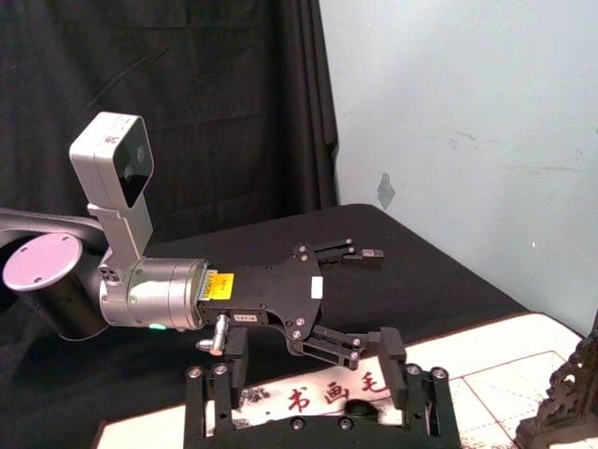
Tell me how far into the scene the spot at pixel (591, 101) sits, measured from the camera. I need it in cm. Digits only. 32.2
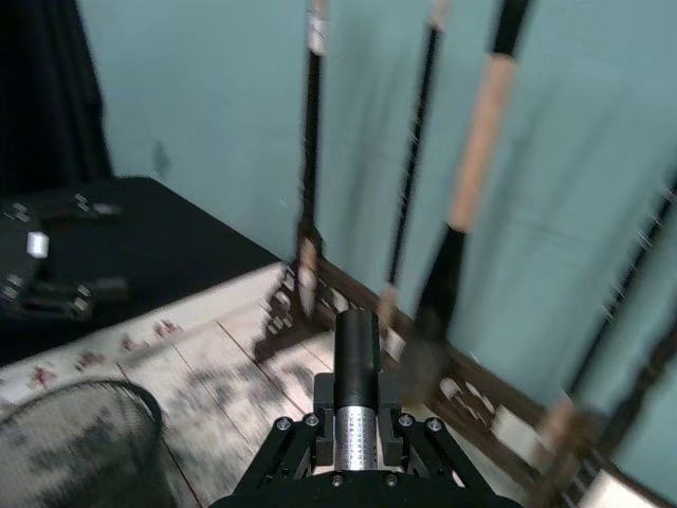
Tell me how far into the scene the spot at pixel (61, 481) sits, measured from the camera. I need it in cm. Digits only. 28.0
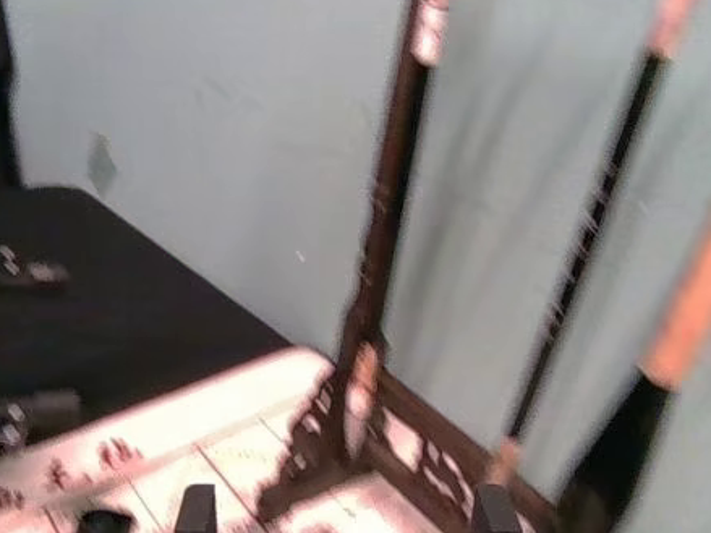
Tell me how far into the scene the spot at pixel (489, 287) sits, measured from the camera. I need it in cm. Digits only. 40.8
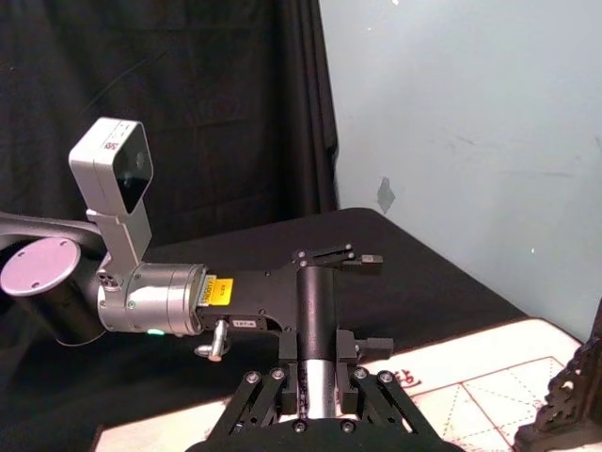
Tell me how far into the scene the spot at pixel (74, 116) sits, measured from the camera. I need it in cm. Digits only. 73.2
